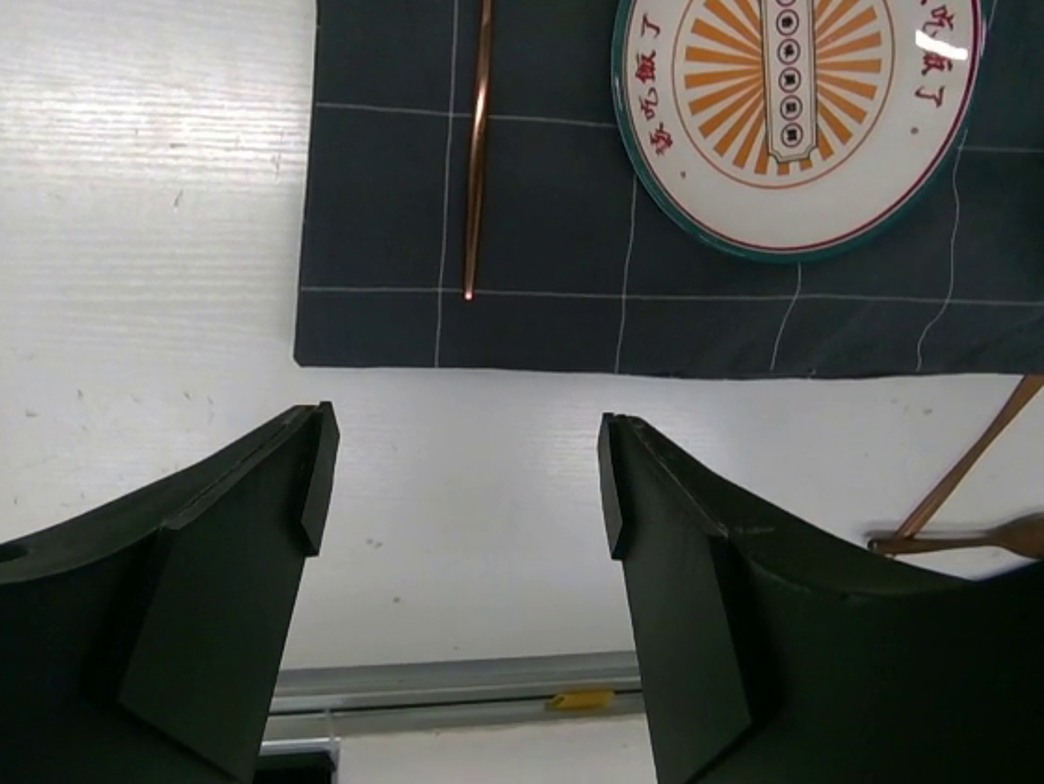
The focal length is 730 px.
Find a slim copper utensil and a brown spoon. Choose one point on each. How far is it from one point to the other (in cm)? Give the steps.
Slim copper utensil: pixel (1031, 383), depth ≈ 46.6 cm
Brown spoon: pixel (1035, 534), depth ≈ 49.1 cm
Offset in the image plane ≈ 10.6 cm
Depth offset = 49.1 − 46.6 = 2.5 cm
Total distance = √(offset in the image plane² + depth offset²) = √(10.6² + 2.5²) = 10.9 cm
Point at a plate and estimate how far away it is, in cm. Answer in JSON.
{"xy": [799, 39], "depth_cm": 37.6}
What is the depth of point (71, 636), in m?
0.065
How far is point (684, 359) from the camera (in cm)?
40.5
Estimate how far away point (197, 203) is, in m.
0.352
